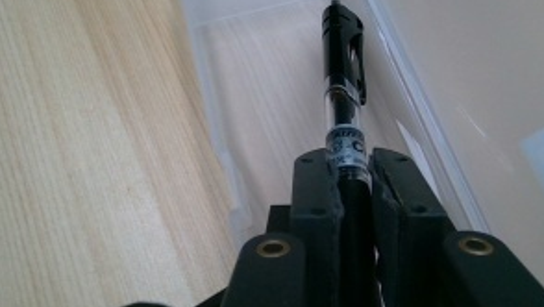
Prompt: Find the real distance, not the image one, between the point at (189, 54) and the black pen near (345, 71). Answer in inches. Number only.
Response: 3.1

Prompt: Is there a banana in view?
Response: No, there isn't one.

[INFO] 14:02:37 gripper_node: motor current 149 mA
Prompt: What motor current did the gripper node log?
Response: 149 mA

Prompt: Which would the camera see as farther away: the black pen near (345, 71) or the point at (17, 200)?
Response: point at (17, 200)

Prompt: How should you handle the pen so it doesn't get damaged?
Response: Grip it firmly enough that it doesn't slip, but without squeezing so hard that the plastic barrel cracks.

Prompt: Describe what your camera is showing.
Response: A black gripper is around a black pen with a clear section and a label, above a translucent plastic container on a light wood-grain surface.

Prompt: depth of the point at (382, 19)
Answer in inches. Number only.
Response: 7.0

